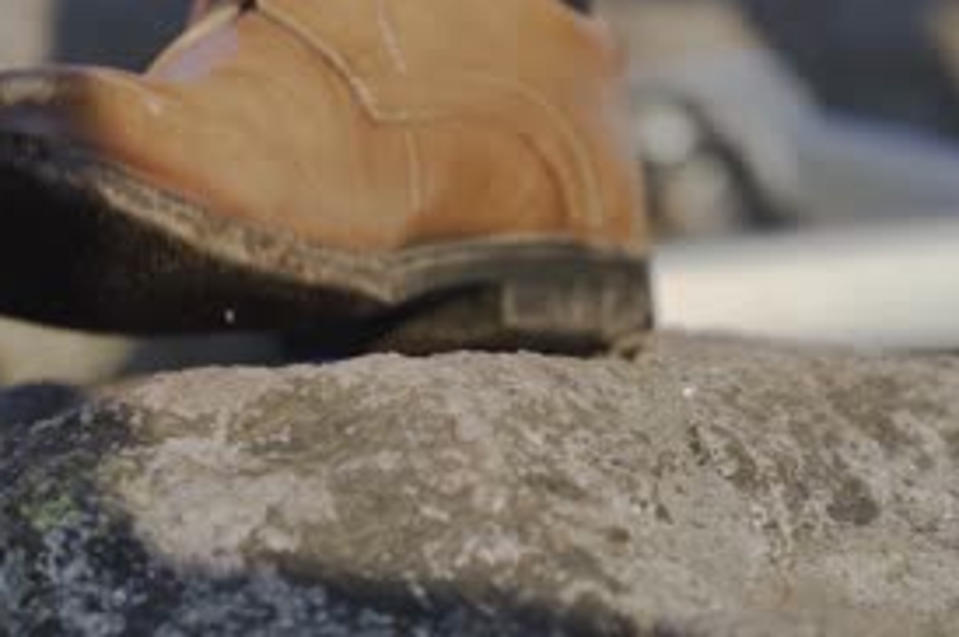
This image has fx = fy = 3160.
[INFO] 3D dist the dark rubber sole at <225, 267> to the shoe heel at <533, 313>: 15.6 cm
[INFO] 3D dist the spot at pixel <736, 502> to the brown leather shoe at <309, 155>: 19.3 cm
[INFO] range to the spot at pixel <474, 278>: 112.8 cm
